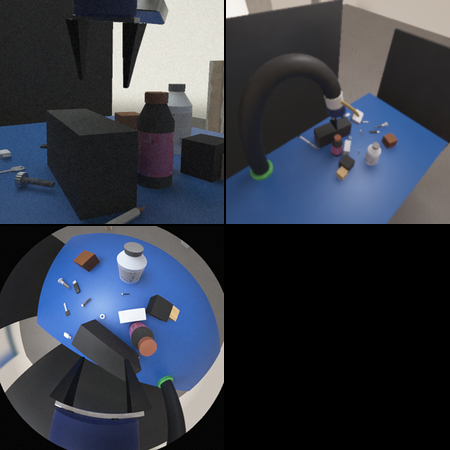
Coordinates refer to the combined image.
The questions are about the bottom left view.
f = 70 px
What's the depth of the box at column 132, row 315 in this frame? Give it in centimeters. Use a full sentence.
The box at column 132, row 315 appears at a camera distance of 16cm.
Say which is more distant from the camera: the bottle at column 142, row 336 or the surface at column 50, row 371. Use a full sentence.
Of the bottle at column 142, row 336 and the surface at column 50, row 371, the camera is farther from the surface at column 50, row 371.
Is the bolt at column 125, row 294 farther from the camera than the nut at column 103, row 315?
no
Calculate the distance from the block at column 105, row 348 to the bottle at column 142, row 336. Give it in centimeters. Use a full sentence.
In the real scene, the block at column 105, row 348 and the bottle at column 142, row 336 are separated by 8cm, point to point.
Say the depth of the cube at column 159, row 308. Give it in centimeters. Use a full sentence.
The range from the camera to the cube at column 159, row 308 is 14cm.
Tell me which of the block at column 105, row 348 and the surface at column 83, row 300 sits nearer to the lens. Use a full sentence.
Of the block at column 105, row 348 and the surface at column 83, row 300, nearest the camera position is the block at column 105, row 348.
